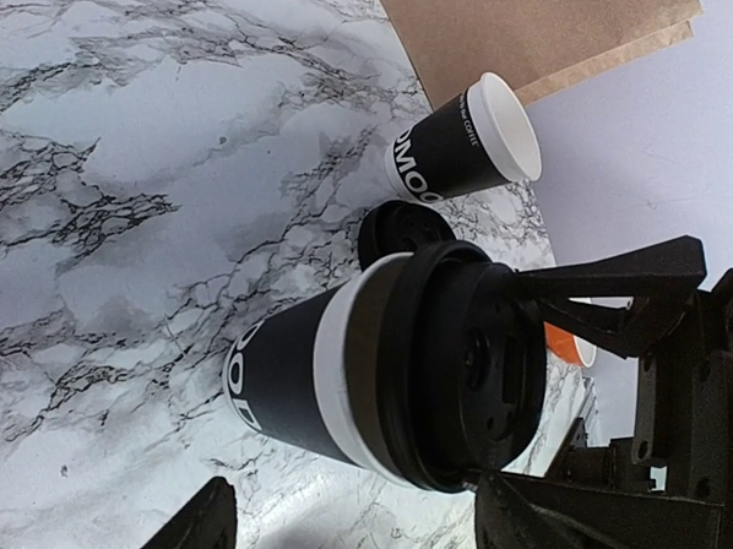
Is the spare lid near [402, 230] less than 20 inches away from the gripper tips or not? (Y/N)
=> Y
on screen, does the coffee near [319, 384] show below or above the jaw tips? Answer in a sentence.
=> In the frame, the coffee near [319, 384] is above the jaw tips.
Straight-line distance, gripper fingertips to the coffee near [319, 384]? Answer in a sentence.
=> The straight-line distance between the gripper tips and the coffee near [319, 384] is 1.6 inches.
